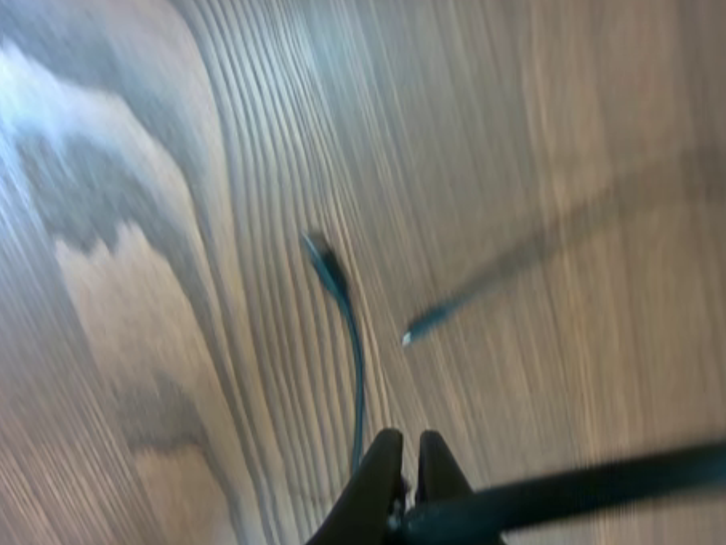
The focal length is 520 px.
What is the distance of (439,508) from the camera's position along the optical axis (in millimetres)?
63

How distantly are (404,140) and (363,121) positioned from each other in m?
0.026

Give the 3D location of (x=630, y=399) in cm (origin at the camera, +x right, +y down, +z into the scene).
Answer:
(18.7, 8.9, 34.6)

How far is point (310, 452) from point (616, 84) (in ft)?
0.965

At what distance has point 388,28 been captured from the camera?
283 millimetres

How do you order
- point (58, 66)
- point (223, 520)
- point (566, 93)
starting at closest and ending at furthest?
point (58, 66)
point (566, 93)
point (223, 520)

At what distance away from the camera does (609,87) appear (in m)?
0.303

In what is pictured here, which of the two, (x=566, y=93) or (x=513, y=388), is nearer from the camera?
(x=566, y=93)

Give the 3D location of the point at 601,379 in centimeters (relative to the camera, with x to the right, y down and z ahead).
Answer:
(16.3, 7.3, 33.9)

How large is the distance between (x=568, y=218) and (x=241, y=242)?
197 mm

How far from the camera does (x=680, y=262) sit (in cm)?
33.1

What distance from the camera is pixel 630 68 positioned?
30.3 centimetres

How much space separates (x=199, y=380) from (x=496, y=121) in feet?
0.748

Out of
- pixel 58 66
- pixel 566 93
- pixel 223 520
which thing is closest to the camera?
pixel 58 66

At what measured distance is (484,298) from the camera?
0.318m

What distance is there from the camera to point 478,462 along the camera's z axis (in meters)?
0.339

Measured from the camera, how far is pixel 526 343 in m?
0.327

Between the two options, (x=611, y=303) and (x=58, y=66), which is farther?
(x=611, y=303)

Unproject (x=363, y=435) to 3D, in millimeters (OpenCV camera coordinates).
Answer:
(1, 101, 325)

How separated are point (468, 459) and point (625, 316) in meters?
0.142

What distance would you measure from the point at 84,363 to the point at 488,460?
9.85 inches

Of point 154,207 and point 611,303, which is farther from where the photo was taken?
point 611,303

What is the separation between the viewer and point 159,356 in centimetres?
30.2
